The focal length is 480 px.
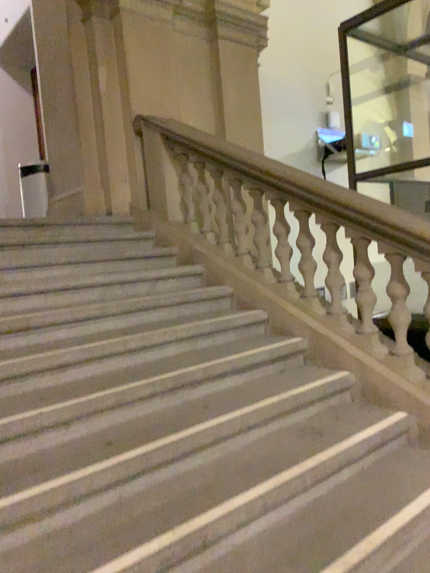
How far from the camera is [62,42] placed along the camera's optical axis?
435 centimetres

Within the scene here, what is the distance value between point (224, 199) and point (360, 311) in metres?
1.36

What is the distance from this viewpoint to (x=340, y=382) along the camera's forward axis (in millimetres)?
2525

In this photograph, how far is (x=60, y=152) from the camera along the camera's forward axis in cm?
459

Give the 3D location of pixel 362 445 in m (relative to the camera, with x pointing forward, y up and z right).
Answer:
(2.09, -0.73, 0.65)

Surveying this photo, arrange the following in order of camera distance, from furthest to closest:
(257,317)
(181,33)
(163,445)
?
(181,33) > (257,317) > (163,445)

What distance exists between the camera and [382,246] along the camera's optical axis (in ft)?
8.22

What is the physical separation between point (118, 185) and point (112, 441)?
9.37ft

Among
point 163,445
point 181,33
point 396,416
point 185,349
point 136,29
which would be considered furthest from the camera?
point 181,33

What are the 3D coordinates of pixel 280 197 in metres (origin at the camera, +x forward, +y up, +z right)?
(3.03, 0.53, 0.42)

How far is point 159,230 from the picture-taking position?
393 centimetres

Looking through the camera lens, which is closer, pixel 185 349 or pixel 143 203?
pixel 185 349

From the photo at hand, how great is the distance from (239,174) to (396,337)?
5.04 feet

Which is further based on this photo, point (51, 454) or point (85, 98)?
point (85, 98)

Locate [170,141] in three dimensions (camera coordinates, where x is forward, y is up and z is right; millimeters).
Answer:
(3812, 1116, -351)

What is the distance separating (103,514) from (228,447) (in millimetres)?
628

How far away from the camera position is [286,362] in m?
2.68

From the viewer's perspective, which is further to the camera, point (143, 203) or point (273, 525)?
point (143, 203)

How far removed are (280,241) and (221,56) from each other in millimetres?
2648

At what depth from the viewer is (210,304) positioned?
308 centimetres

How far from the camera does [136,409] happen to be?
6.67ft

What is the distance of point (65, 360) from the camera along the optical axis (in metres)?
2.23

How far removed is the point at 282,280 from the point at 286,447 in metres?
1.36
